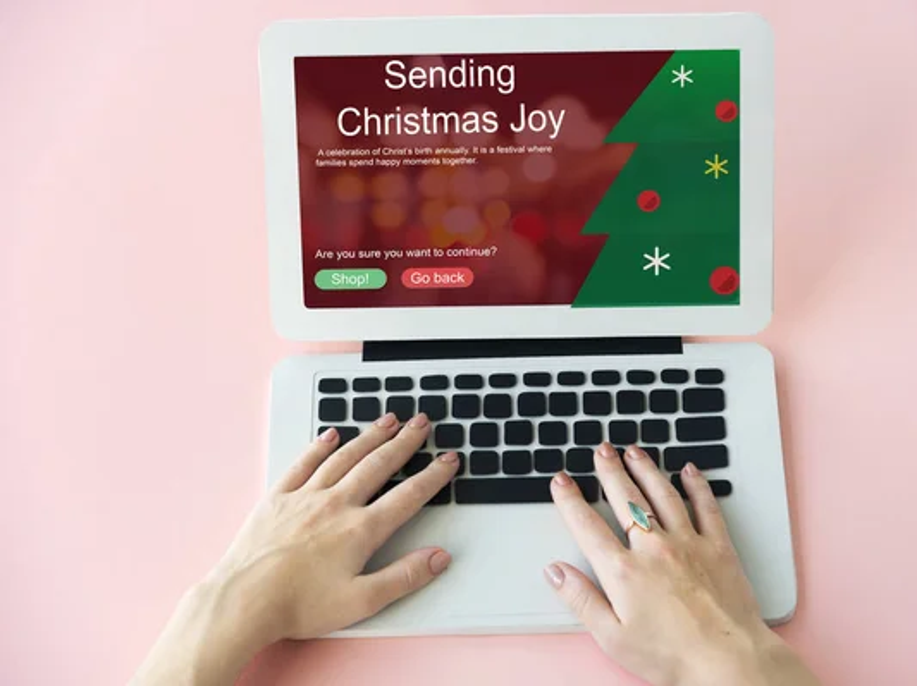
The screen bezel — depth? Answer in inches. Use a full sentence.
Answer:
Along the camera's viewing axis, the screen bezel is 24.4 in out.
Tell me the distance between the camera and the laptop keyboard. Answer in inches. Use a full sentence.
Answer:
The picture puts the laptop keyboard at a depth of 24.8 in.
distance from camera to the laptop? Answer in inches. Use a full sentence.
Answer:
The distance between the lens and the laptop is 25.1 in.
Kindly provide the distance between the laptop keyboard at <541, 423> and the keyboard key at <516, 489>. Answer in inches. Use a full sentence.
Answer:
The distance of the laptop keyboard at <541, 423> from the keyboard key at <516, 489> is about 1.7 in.
So how far away from us is the keyboard key at <516, 489> in this picture? Answer in inches. Use a full sentence.
Answer:
Seen from the camera, the keyboard key at <516, 489> lies at a depth of 24.3 in.
Say the depth of the spot at <240, 36>. Answer in inches. Use a full sentence.
Answer:
The spot at <240, 36> is at a depth of 28.3 in.
please estimate depth for the laptop screen
Answer in inches. Use a full sentence.
Answer:
From where the picture was taken, the laptop screen is about 24.7 in away.
Quick check: how far is the laptop screen at <522, 181> from the laptop at <529, 277>? Answer in inches. Use a full sentence.
Answer:
The 3D distance between the laptop screen at <522, 181> and the laptop at <529, 277> comes to 2.3 in.
